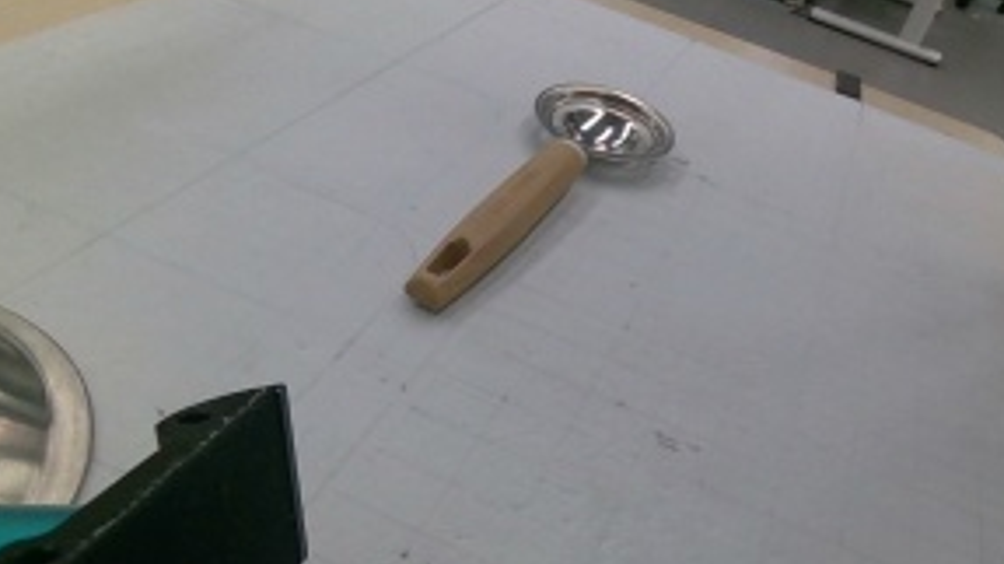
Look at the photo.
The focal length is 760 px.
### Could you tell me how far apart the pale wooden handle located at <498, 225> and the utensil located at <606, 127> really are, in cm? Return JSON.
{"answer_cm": 12.1}

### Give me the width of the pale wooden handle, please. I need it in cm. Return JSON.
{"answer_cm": 2.2}

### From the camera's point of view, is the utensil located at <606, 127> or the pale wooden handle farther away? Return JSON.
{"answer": "utensil"}

